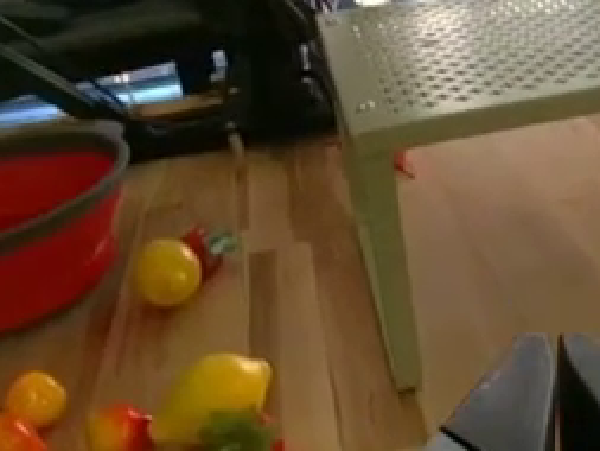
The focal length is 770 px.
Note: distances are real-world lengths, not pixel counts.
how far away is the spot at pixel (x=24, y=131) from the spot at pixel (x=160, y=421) 337 millimetres
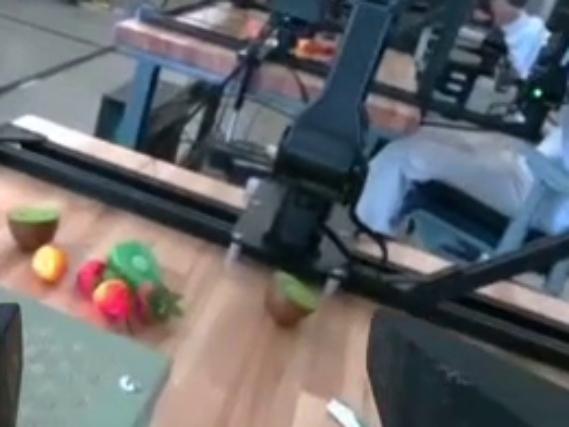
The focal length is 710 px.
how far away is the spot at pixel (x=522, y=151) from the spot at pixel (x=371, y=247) 1259 millimetres
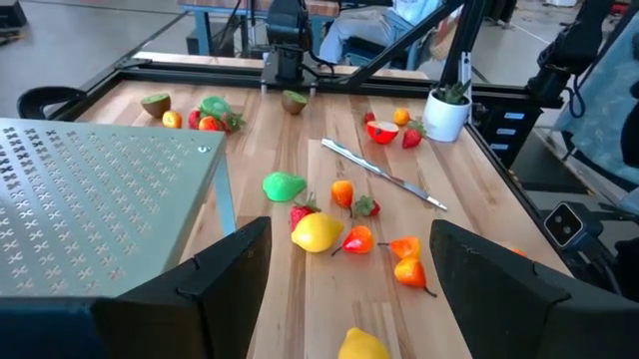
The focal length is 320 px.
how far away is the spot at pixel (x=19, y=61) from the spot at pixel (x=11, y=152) 3750 millimetres
